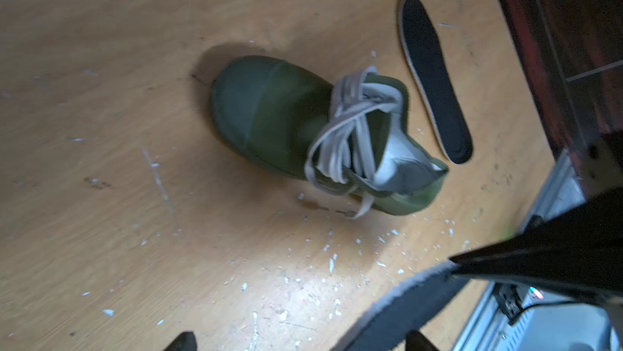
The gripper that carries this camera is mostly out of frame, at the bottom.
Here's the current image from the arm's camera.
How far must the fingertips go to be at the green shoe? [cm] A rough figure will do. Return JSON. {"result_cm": 15}
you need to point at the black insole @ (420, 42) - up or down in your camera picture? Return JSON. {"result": "up"}
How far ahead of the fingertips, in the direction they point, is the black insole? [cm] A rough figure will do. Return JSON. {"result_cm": 37}
